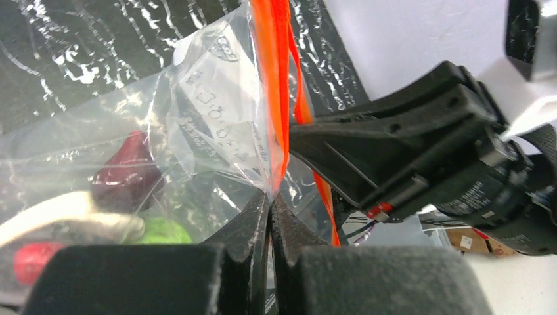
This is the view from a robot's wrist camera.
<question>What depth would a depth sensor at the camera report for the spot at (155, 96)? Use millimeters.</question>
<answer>It's roughly 371 mm from the lens.</answer>
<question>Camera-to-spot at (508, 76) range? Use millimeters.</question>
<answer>About 154 mm from the camera.</answer>
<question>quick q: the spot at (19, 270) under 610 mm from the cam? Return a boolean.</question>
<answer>true</answer>
